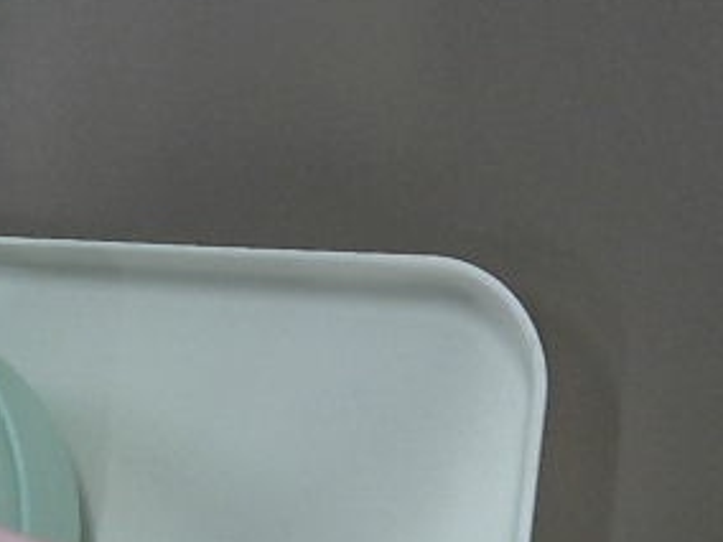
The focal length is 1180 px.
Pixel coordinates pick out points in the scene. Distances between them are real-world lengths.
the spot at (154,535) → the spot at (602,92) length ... 7.2 inches
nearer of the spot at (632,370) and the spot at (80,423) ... the spot at (632,370)
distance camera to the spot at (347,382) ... 13.2 inches
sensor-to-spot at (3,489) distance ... 11.6 inches
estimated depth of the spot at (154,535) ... 13.9 inches
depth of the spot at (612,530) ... 11.8 inches
